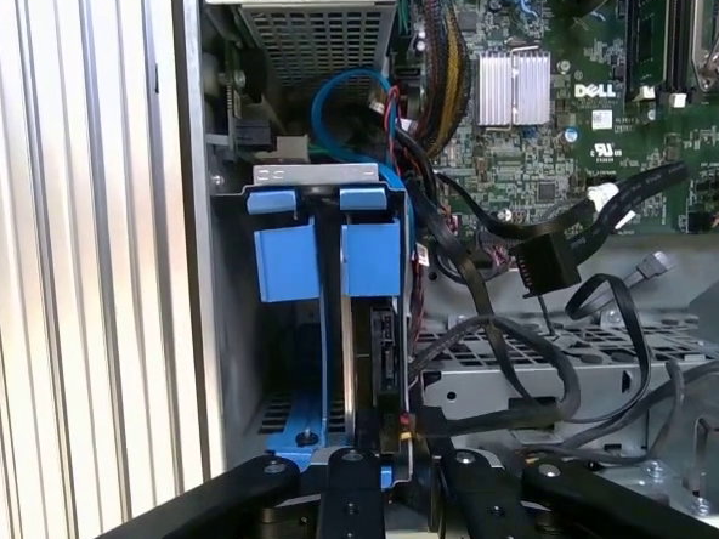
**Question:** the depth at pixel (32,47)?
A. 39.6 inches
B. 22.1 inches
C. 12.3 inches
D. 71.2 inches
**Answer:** C

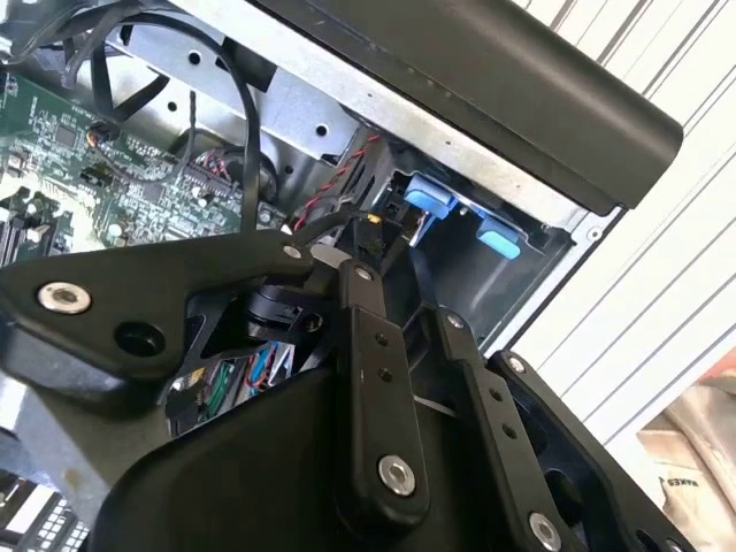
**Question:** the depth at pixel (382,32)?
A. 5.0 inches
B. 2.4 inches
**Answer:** A

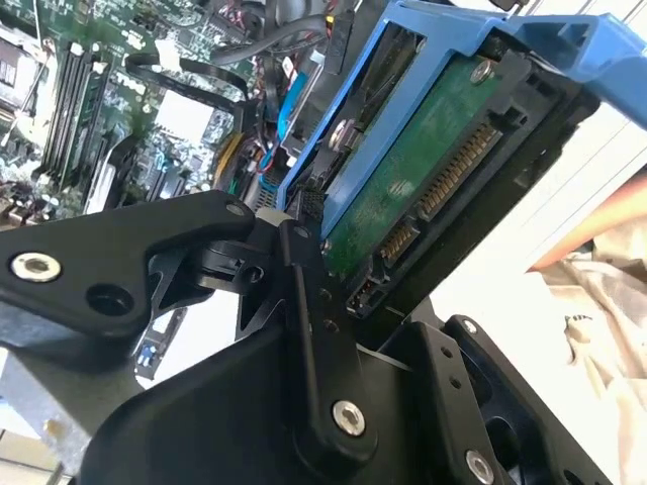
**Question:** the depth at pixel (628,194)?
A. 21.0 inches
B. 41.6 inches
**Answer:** A

